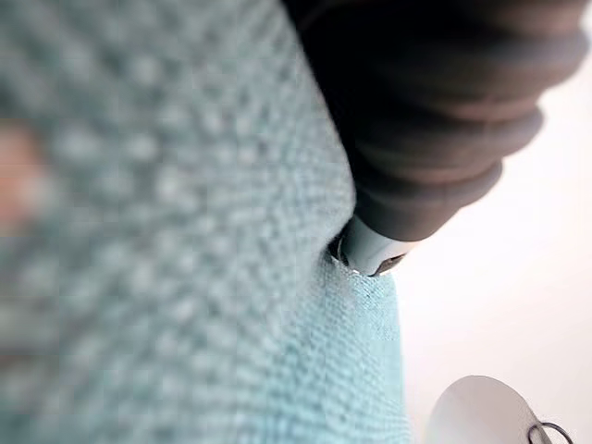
Determine whether the dark ribbed cover seen at x=436, y=119 or the surface at x=283, y=220 is closer to the camera.
A) the surface at x=283, y=220
B) the dark ribbed cover seen at x=436, y=119
B)
For this image, determine the depth of the surface at x=70, y=390.
A) 200 mm
B) 114 mm
C) 37 mm
D) 65 mm
D)
Need the closer of the surface at x=284, y=220 and the surface at x=35, y=306 to the camera.
A) the surface at x=284, y=220
B) the surface at x=35, y=306
B)
If I'm looking through this camera, how far away is the surface at x=53, y=285?
A) 33 mm
B) 16 mm
C) 132 mm
D) 66 mm
D)
Give me the range from the camera to the surface at x=425, y=209.
A) 41 mm
B) 76 mm
C) 23 mm
B)
What depth would a depth sensor at the camera report for the surface at x=7, y=406?
A) 60 mm
B) 32 mm
A)
